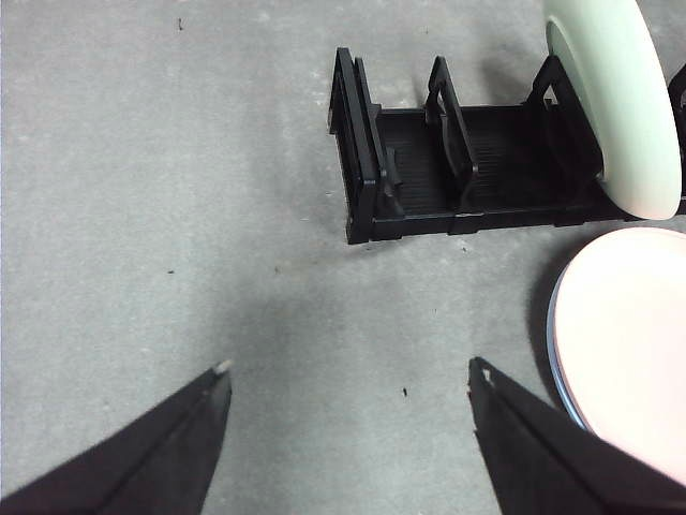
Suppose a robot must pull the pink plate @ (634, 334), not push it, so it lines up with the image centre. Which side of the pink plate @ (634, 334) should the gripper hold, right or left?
left
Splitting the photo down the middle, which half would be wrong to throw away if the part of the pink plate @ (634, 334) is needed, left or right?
right
